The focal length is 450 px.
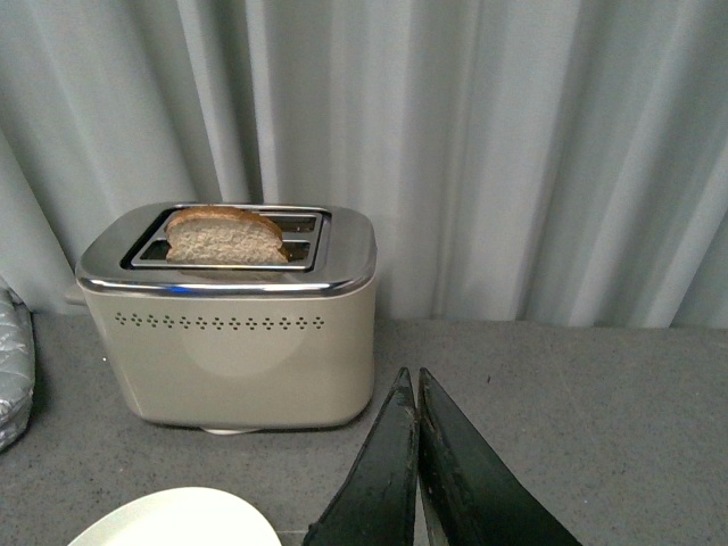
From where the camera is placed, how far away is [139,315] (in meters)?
0.361

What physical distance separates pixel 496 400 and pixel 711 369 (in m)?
0.277

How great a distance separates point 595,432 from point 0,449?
57.7cm

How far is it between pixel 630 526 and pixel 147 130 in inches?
23.16

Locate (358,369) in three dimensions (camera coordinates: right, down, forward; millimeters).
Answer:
(-5, 83, 416)

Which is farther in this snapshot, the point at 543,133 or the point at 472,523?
the point at 543,133

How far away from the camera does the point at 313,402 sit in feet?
1.367

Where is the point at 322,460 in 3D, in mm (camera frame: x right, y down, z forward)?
(-40, 171, 425)

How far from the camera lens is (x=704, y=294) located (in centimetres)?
59.2

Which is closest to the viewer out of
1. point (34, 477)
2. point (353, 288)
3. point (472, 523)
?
point (472, 523)

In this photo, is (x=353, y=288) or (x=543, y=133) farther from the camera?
(x=543, y=133)

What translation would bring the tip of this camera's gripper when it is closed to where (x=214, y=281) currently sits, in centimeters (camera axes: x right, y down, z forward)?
(-12.4, -2.0, 25.0)

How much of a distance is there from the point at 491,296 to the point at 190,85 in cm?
44.0

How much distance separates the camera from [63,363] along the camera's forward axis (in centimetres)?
53.1

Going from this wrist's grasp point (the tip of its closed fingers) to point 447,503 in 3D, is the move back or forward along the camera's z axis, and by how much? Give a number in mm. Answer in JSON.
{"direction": "back", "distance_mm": 30}

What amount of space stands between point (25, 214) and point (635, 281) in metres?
0.766

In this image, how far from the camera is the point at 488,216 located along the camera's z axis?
0.551 m

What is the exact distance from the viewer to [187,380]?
401 millimetres

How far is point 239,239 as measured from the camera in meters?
0.362

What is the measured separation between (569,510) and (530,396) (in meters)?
0.131

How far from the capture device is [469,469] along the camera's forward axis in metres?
0.069

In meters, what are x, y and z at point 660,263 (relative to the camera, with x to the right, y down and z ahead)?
(0.374, -0.019, 0.569)

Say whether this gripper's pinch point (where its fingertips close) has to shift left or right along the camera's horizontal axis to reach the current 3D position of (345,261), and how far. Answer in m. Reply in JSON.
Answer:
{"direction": "left", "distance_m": 0.024}

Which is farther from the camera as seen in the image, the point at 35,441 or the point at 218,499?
the point at 35,441

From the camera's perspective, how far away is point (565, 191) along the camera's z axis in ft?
1.808

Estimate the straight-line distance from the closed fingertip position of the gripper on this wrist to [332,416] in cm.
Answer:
35.0

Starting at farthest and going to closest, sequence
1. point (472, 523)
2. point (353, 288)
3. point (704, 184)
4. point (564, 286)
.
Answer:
point (564, 286) > point (704, 184) > point (353, 288) > point (472, 523)
